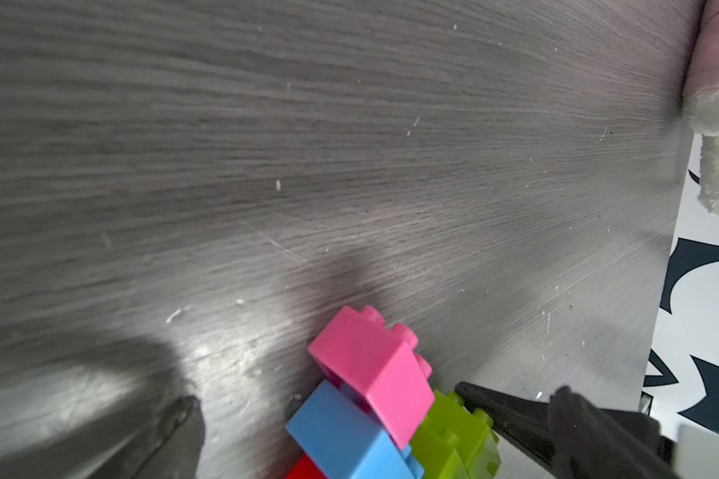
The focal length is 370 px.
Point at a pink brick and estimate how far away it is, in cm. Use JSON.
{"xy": [364, 355], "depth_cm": 11.6}
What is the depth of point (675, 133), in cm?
41.3
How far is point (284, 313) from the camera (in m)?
0.117
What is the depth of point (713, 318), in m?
0.538
